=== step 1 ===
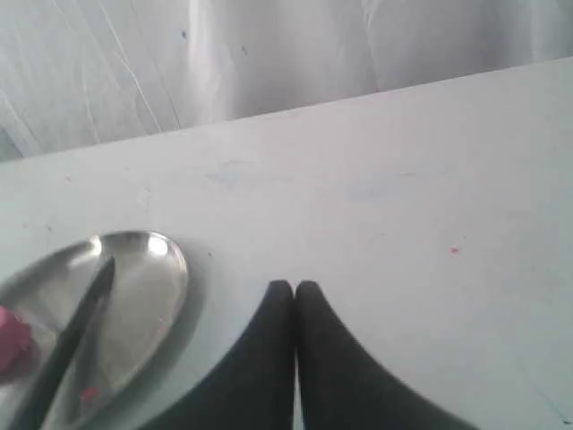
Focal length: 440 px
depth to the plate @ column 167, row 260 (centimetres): 47.2
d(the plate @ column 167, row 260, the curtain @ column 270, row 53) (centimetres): 45.5
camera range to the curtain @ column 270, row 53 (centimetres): 78.2
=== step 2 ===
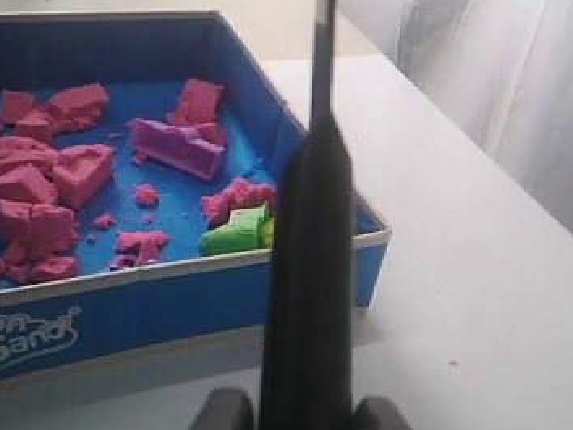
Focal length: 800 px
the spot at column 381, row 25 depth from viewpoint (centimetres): 109.2
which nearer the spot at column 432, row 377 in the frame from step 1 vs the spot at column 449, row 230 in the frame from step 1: spot at column 432, row 377 in the frame from step 1
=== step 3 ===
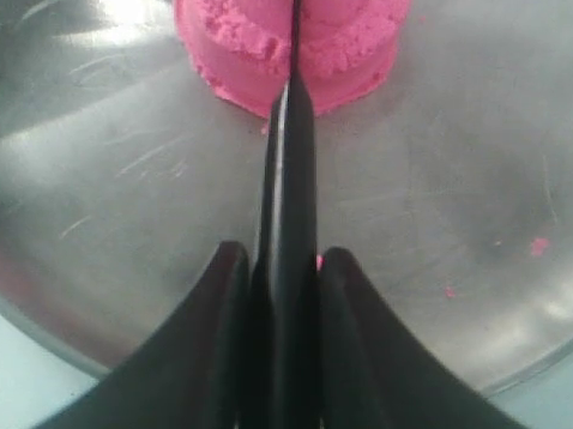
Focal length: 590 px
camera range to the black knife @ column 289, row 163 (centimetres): 12.5
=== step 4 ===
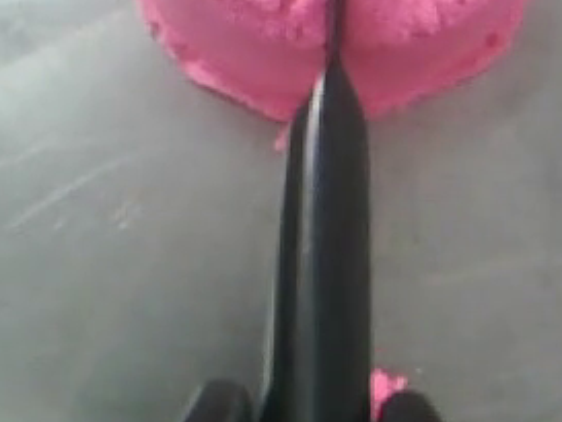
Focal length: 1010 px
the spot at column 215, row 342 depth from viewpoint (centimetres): 16.4
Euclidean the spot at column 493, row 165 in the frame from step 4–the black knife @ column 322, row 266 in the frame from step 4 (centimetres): 5.4
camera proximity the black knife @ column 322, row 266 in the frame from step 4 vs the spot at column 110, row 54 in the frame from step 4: black knife @ column 322, row 266 in the frame from step 4
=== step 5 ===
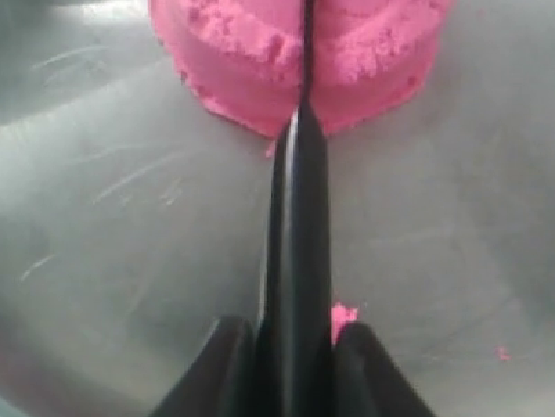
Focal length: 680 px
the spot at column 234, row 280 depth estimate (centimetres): 16.8
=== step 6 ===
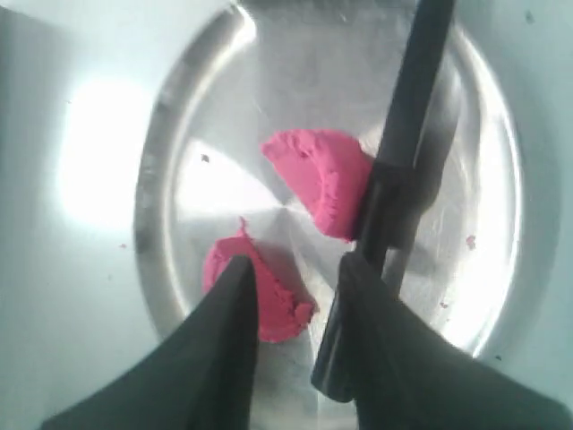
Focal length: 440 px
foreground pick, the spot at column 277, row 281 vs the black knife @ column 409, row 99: black knife @ column 409, row 99
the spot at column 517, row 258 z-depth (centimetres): 18.8
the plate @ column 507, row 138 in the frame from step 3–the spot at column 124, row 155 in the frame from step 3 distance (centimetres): 12.2
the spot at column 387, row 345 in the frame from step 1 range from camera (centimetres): 32.6
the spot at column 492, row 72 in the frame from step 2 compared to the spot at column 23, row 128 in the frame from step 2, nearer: spot at column 23, row 128 in the frame from step 2
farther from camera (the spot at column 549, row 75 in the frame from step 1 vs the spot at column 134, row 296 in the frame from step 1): spot at column 549, row 75 in the frame from step 1
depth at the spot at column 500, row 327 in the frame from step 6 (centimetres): 18.8
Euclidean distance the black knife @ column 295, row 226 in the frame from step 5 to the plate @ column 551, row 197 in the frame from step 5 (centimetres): 8.2
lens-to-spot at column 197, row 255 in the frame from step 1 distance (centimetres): 48.4
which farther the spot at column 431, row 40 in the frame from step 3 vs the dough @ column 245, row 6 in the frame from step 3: spot at column 431, row 40 in the frame from step 3
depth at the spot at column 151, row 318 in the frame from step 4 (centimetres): 16.5
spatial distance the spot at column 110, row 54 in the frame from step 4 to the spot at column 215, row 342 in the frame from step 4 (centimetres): 5.1
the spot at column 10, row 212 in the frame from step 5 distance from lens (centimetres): 17.1
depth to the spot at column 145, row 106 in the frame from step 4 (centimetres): 17.1
